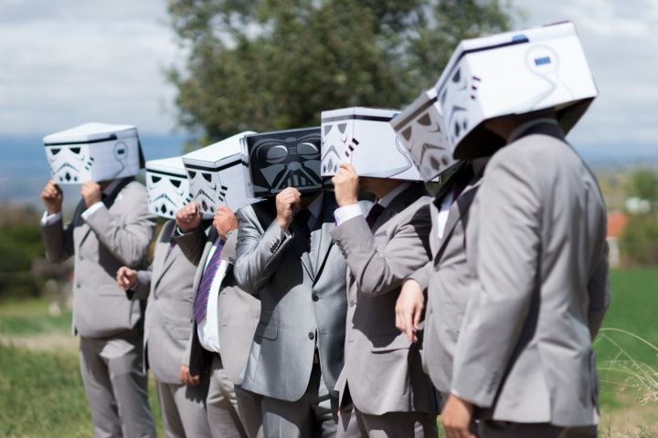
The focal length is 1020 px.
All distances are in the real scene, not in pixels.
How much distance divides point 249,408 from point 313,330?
0.78 meters

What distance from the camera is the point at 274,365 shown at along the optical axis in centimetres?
500

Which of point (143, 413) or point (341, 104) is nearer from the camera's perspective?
point (143, 413)

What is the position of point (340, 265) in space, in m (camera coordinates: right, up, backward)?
(0.06, -0.23, -5.02)

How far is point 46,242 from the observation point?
7.97m

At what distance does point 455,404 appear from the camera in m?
3.04

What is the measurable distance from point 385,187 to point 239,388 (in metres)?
1.58

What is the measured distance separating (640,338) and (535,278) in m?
2.38

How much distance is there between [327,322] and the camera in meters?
4.96

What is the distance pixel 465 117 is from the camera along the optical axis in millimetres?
3201

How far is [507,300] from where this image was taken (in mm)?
2896

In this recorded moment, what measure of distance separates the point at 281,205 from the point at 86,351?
323cm

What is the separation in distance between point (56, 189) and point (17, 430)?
231 cm

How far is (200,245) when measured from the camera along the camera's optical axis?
6.46 meters

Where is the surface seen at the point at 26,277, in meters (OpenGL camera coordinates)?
(-16.69, -3.25, -56.09)

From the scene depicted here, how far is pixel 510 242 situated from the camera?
9.55 ft

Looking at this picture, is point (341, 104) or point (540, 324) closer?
point (540, 324)

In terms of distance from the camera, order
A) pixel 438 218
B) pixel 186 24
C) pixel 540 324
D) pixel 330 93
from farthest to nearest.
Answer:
1. pixel 186 24
2. pixel 330 93
3. pixel 438 218
4. pixel 540 324

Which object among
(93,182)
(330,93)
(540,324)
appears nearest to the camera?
(540,324)

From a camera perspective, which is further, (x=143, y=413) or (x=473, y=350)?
(x=143, y=413)

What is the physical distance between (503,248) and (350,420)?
182cm

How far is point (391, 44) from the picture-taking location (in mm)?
28734

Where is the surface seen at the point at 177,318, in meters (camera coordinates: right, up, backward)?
(-0.97, -0.64, -6.52)
